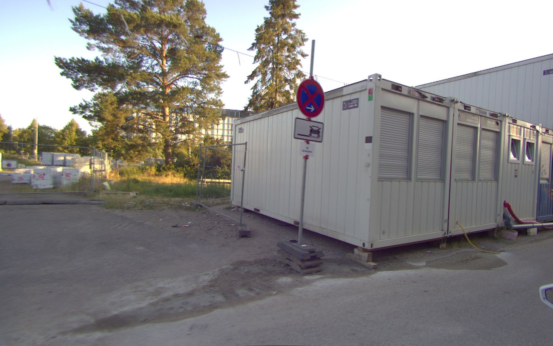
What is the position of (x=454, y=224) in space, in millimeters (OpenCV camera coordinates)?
(3855, 1030, 6218)

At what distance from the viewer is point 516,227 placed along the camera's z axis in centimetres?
758

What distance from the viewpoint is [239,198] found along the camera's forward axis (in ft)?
25.3

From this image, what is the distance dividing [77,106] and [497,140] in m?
23.7

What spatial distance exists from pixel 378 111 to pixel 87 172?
53.0ft

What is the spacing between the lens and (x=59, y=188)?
13.1 metres

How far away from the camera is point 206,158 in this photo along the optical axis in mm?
25996

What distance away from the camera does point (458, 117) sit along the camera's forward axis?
20.0 feet

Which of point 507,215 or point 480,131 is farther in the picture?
point 507,215

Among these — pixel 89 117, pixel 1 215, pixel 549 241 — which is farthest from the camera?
pixel 89 117

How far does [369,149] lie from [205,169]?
833 inches

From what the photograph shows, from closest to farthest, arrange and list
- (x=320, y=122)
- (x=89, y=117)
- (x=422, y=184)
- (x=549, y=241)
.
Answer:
1. (x=320, y=122)
2. (x=422, y=184)
3. (x=549, y=241)
4. (x=89, y=117)

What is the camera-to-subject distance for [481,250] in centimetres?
635

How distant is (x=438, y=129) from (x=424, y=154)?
24.0 inches

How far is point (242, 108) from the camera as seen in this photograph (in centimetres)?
758

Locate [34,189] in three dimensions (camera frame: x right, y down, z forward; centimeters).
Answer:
(-1140, 63, 1324)

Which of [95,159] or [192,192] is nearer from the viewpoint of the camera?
[192,192]

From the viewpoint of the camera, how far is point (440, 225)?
19.4 ft

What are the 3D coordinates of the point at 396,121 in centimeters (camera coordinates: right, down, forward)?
(211, -92, 506)

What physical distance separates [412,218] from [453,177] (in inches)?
67.0

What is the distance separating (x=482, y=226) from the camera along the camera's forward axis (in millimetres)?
6945

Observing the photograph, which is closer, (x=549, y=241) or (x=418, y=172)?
(x=418, y=172)

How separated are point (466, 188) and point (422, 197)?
1.73 meters
